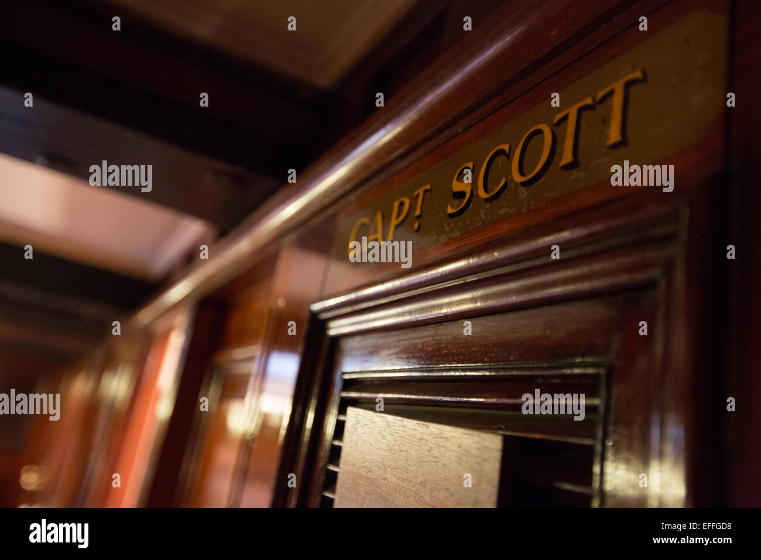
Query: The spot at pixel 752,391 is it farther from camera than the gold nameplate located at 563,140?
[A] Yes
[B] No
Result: B
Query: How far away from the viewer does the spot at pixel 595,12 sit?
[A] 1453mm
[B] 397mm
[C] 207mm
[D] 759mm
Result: D
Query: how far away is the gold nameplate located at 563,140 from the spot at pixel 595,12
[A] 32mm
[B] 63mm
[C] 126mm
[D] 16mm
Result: C
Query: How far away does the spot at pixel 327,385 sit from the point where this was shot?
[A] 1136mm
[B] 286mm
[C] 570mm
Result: A
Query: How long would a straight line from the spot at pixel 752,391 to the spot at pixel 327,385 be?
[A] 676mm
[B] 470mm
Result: A
